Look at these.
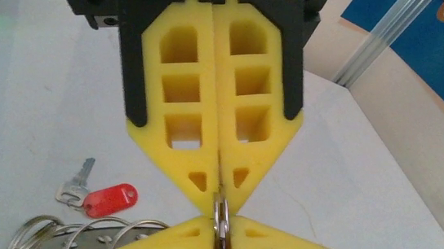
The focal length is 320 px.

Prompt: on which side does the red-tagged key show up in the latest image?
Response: left

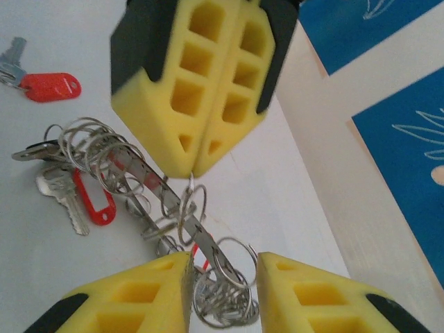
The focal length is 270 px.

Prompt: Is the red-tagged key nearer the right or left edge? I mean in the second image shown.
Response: left

